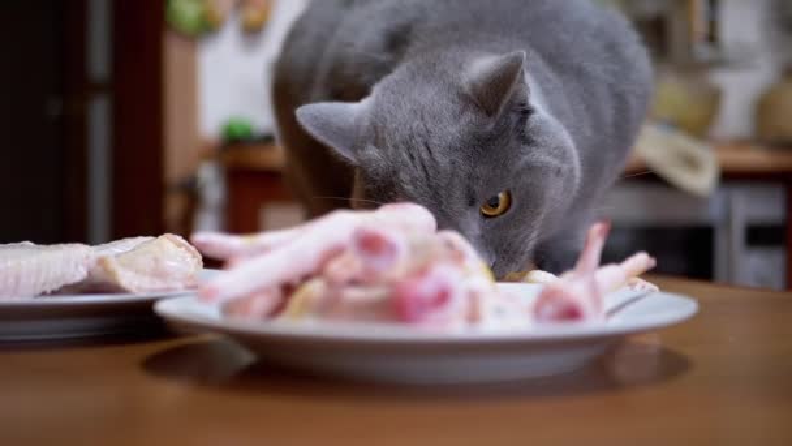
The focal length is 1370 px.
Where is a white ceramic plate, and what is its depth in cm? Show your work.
Pixel: (433, 347)
Edge pixels: (171, 324), (694, 312)
Size in pixels = √((694 − 171)² + (324 − 312)²) = 523 px
Actual size ≈ 24.3 cm
Distance = focal length × actual size / size in pixels = 1370 × 24.3 / 523 = 63.7 cm
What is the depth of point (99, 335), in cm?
77.7
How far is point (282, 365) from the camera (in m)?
0.674
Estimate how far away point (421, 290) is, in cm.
61.5
